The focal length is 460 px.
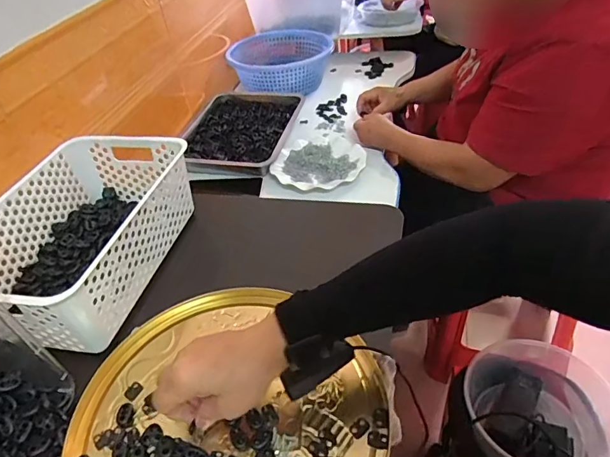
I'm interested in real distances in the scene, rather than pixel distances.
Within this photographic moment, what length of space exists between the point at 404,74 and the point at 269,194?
59.2 centimetres

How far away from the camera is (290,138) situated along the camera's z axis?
1009mm

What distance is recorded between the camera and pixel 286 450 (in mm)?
405

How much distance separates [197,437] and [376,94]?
0.810 m

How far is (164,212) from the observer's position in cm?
60.4

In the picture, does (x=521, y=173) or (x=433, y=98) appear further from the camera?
(x=433, y=98)

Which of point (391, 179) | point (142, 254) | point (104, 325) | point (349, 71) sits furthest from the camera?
point (349, 71)

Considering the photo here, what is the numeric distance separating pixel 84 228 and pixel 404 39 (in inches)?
43.57

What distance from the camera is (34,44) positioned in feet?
1.974

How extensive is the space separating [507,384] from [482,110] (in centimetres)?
50.2

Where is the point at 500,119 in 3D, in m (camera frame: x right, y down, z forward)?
(0.298, -0.168, 0.713)

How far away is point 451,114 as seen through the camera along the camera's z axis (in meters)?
0.823

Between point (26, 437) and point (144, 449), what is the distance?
120 mm

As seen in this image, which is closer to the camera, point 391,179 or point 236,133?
point 391,179

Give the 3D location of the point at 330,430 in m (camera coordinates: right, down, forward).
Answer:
(0.023, 0.183, 0.416)

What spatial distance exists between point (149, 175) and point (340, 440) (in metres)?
0.478

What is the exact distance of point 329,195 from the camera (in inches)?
34.18

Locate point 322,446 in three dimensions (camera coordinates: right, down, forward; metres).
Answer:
(0.015, 0.193, 0.404)

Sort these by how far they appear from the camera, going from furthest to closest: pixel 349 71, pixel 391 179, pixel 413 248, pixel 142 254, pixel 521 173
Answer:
pixel 349 71 > pixel 391 179 > pixel 521 173 > pixel 142 254 > pixel 413 248

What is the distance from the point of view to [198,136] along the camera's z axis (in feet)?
3.442

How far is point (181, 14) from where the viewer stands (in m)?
1.415

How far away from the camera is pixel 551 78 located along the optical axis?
2.223 ft

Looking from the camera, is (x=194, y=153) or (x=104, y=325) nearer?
(x=104, y=325)
